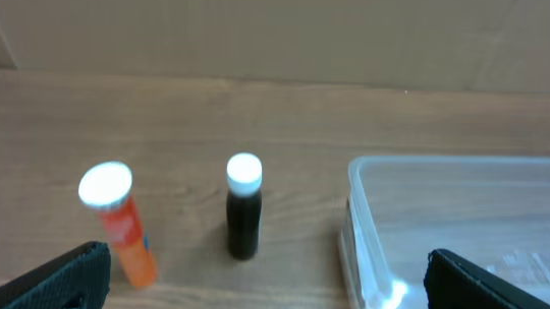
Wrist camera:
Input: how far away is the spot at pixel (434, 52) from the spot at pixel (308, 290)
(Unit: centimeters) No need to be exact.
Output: 46
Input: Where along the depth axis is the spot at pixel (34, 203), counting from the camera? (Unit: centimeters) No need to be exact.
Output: 37
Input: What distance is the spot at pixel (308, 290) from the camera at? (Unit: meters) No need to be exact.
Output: 0.32
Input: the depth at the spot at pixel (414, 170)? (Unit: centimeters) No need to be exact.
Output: 32
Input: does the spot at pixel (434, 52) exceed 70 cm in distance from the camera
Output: No
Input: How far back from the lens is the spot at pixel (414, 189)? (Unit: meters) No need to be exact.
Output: 0.34
